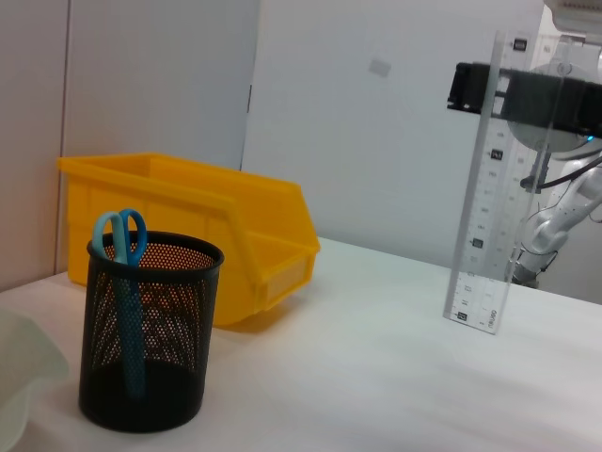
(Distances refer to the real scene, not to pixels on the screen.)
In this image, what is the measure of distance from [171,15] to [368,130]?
335mm

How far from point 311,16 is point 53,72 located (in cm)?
44.9

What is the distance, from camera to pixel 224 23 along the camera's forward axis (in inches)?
30.90

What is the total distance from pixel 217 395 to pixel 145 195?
0.190m

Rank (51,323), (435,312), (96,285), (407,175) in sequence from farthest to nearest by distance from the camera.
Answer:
(407,175) > (435,312) > (51,323) > (96,285)

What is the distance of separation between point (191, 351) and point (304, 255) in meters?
0.220

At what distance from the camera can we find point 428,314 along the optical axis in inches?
24.59

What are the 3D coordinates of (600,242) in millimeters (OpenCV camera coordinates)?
(1228, 56, 2318)

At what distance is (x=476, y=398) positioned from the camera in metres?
0.455

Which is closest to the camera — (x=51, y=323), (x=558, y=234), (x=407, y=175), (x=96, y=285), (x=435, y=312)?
(x=96, y=285)

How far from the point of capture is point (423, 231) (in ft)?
2.835

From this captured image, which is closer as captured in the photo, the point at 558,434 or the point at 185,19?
the point at 558,434

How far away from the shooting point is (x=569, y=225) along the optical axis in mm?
1813

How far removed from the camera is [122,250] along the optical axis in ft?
1.170

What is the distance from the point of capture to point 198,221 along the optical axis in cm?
48.1

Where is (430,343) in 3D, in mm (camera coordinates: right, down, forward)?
(130, 109, 548)

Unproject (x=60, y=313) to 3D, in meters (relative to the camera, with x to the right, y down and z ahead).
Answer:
(-0.200, 0.073, 0.495)

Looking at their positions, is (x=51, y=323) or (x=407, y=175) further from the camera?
(x=407, y=175)

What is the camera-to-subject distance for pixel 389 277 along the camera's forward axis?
73.2 cm

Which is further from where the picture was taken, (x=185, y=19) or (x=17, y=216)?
(x=185, y=19)

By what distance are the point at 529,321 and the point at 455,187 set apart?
0.832 feet

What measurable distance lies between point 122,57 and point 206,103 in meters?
0.191

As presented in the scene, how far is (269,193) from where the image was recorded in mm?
591
